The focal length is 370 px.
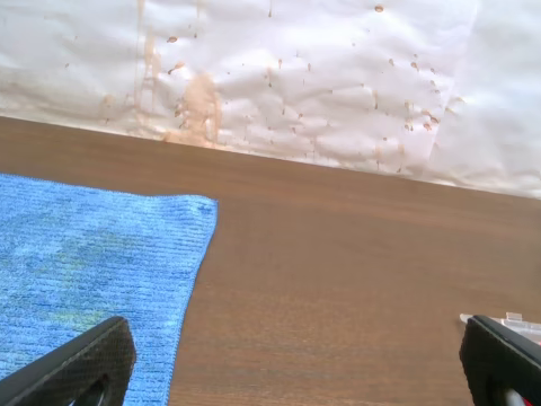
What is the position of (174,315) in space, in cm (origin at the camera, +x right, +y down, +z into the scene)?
(-8.0, 9.4, 31.0)

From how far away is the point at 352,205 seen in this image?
52.0cm

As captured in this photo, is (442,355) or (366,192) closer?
(442,355)

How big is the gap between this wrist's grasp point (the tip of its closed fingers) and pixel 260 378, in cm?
20.0

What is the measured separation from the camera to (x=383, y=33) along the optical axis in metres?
0.537

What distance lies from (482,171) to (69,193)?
25.31 inches

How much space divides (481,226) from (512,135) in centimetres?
19.2

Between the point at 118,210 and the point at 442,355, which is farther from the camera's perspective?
the point at 118,210

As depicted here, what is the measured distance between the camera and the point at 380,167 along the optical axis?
631mm

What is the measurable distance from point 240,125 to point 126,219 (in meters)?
0.269

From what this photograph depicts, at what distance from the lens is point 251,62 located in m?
0.566

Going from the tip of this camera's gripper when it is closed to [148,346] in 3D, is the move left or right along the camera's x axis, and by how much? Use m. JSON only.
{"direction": "left", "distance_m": 0.097}

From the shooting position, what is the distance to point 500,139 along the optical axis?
0.599m

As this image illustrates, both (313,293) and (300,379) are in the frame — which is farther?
(313,293)

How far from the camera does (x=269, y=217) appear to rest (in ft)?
1.526

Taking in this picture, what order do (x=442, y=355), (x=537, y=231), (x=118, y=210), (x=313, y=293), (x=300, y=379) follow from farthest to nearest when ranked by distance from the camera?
(x=537, y=231), (x=118, y=210), (x=313, y=293), (x=442, y=355), (x=300, y=379)

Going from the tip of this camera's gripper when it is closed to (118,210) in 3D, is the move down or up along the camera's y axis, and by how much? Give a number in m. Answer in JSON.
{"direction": "up", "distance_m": 0.028}

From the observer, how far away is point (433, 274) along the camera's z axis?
407mm

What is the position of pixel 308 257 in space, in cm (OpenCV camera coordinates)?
(4.2, 6.1, 40.3)

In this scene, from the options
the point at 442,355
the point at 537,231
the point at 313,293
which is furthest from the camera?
the point at 537,231

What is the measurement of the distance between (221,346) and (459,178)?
532mm

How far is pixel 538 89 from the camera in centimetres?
55.9

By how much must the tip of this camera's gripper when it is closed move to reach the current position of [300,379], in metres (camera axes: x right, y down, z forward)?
(0.018, 0.098, 0.179)

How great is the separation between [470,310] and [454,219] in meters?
0.197

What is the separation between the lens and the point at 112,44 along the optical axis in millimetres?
567

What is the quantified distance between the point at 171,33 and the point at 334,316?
18.54 inches

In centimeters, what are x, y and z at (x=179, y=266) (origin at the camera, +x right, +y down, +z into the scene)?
(-8.8, 6.2, 36.0)
